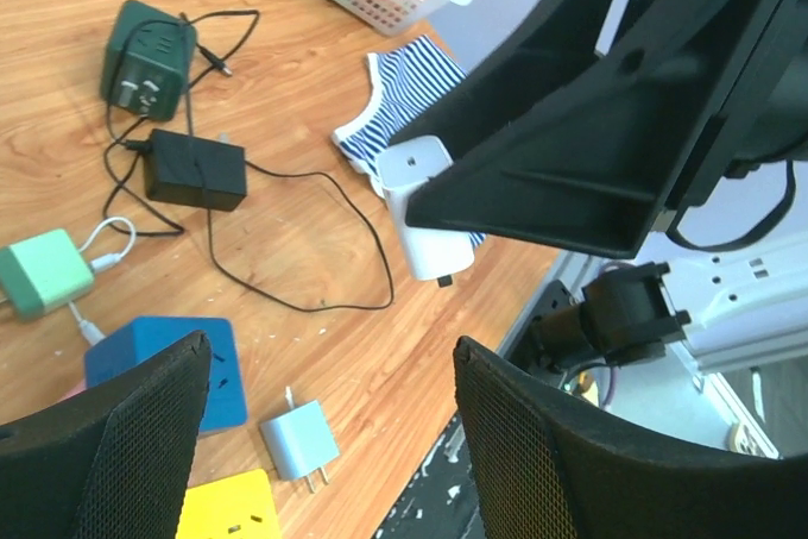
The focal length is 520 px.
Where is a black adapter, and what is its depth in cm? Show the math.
Pixel: (170, 170)
Edge pixels: (144, 163), (245, 178)
Apparent size = √((245 - 144)² + (178 - 163)²) = 102 px
True size ≈ 7.4 cm
Distance from the camera = focal length × true size / apparent size = 520 × 7.4 / 102 = 37.7 cm
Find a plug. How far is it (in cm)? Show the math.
Pixel: (296, 432)
Edge pixels: (271, 452), (330, 427)
Apparent size = √((330 - 271)² + (452 - 427)²) = 64 px
True size ≈ 4.4 cm
Distance from the camera = focal length × true size / apparent size = 520 × 4.4 / 64 = 35.8 cm
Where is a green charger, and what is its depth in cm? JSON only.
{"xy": [153, 41], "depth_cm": 36.3}
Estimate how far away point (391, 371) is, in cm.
44.6
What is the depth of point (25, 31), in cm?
37.8
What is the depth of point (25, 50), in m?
0.372
